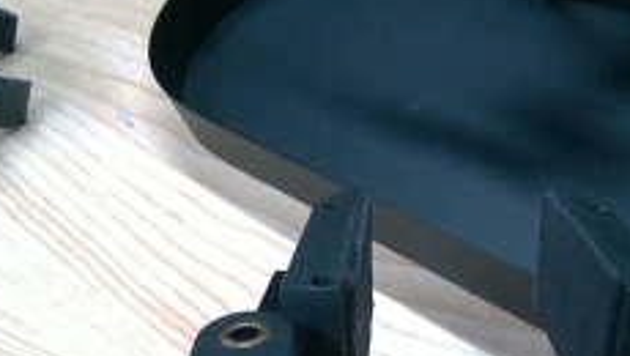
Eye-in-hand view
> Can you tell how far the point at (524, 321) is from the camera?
It's 164 millimeters away.
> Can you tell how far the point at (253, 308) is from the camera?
It's 199 millimeters away.
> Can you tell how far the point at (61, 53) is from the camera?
It's 348 millimeters away.
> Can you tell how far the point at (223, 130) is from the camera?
It's 217 millimeters away.
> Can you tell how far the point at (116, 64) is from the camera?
It's 325 millimeters away.
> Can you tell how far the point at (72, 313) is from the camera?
It's 221 millimeters away.
